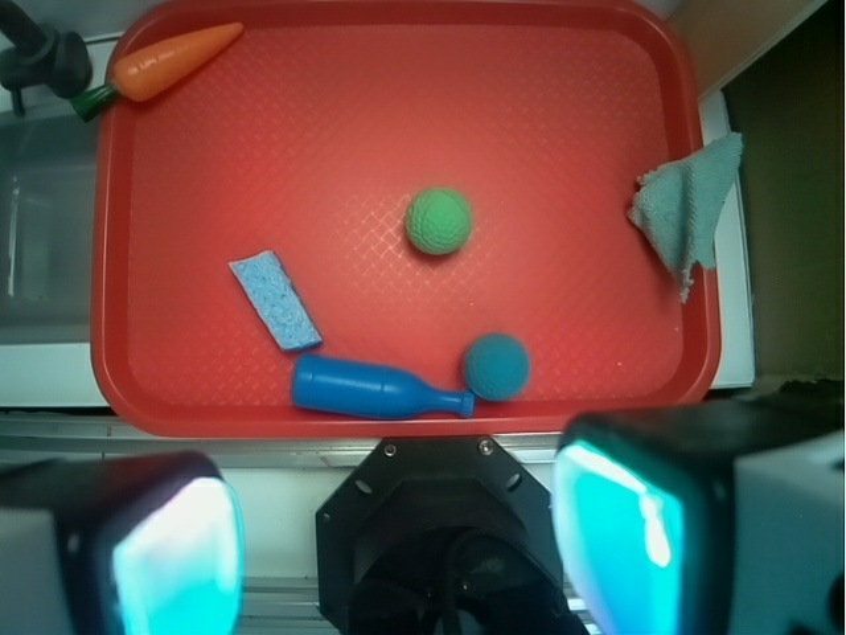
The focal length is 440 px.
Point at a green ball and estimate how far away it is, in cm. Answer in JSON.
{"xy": [439, 221], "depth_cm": 26.4}
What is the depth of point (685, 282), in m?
0.270
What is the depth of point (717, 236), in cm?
30.7
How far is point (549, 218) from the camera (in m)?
0.301
